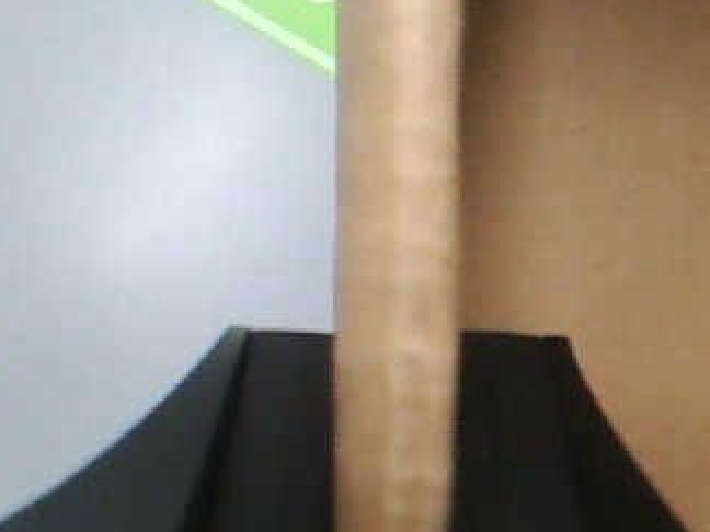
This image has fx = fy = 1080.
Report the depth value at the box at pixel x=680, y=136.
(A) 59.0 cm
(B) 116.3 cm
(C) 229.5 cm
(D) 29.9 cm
D
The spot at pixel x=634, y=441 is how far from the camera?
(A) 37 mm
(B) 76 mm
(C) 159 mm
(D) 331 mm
D
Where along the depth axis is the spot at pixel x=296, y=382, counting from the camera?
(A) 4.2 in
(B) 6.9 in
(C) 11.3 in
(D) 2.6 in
A
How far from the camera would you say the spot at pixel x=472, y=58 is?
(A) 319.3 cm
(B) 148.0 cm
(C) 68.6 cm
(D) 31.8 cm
D
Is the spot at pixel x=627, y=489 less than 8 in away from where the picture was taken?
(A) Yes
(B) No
A
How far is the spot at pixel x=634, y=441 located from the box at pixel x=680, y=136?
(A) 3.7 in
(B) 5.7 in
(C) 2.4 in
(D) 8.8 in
A
